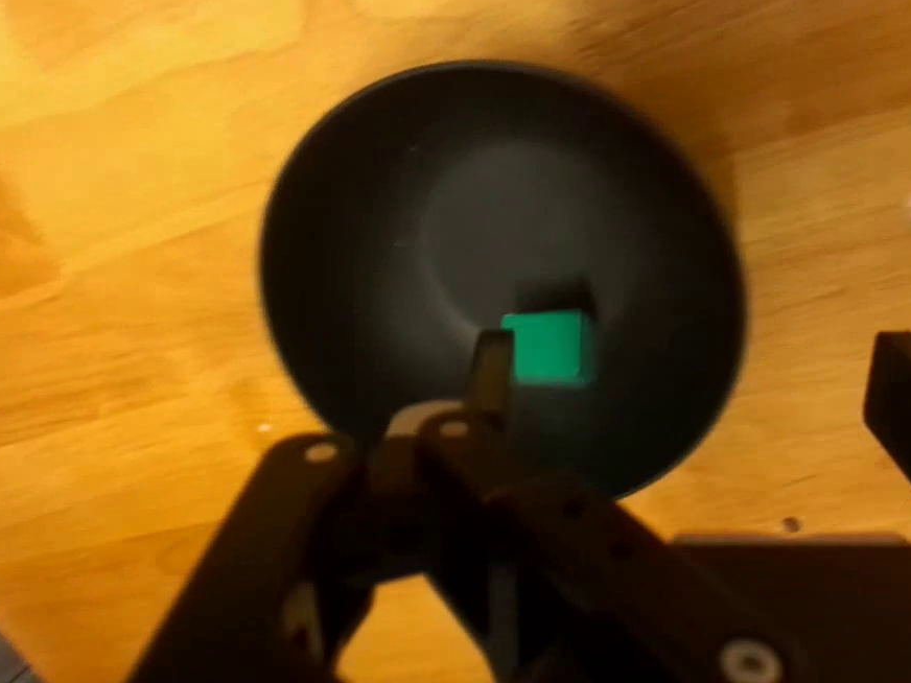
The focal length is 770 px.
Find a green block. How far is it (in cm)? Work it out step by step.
Pixel: (552, 348)
Edges: (545, 311), (550, 386)
Apparent size = √((550 − 545)² + (386 − 311)²) = 75 px
Real size ≈ 3.2 cm
Distance from the camera = focal length × real size ÷ apparent size = 770 × 3.2 ÷ 75 = 32.9 cm
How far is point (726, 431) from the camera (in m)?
0.341
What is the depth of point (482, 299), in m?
0.333
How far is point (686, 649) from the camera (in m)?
0.069
